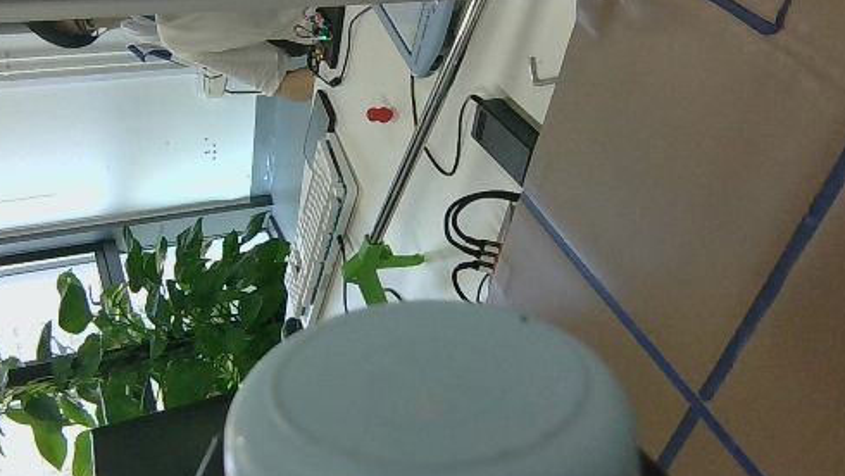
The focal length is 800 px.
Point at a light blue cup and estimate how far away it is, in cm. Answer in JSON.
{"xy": [442, 447], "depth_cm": 10.7}
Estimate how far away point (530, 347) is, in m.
0.127
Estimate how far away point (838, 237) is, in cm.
44.1
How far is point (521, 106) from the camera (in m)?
0.822
